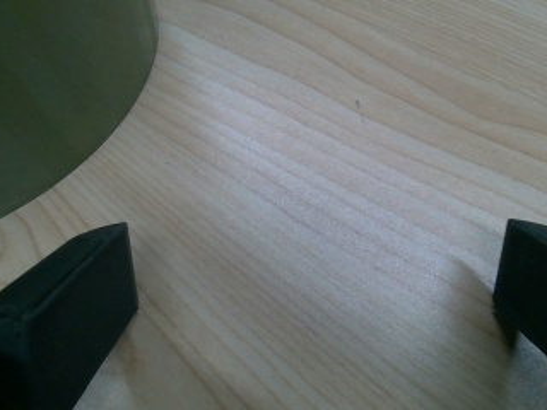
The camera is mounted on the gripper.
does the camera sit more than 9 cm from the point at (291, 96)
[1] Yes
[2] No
[1] Yes
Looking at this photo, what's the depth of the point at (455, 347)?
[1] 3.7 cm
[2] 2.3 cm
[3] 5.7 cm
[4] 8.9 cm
[4] 8.9 cm
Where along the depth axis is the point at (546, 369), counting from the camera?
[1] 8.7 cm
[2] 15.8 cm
[1] 8.7 cm
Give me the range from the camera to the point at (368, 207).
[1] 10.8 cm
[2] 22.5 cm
[1] 10.8 cm
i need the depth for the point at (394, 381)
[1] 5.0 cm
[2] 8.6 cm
[2] 8.6 cm
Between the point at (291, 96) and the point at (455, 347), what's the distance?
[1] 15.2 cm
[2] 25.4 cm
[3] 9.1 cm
[3] 9.1 cm
